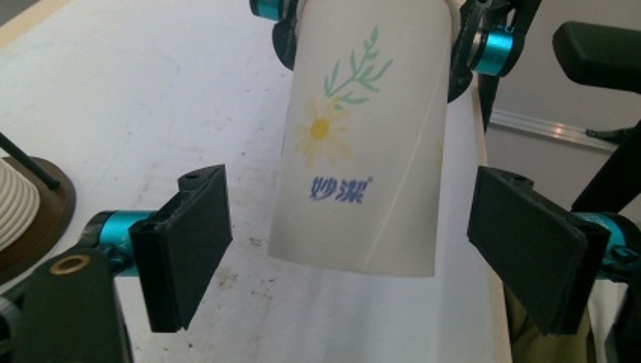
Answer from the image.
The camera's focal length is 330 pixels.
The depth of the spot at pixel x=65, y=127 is 29.0 centimeters.
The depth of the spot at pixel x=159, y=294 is 7.1 centimeters.
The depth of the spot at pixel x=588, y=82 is 27.8 centimeters.
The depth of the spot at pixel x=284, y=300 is 21.0 centimeters.
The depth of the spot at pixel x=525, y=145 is 103.9 centimeters.
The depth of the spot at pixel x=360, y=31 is 9.6 centimeters.
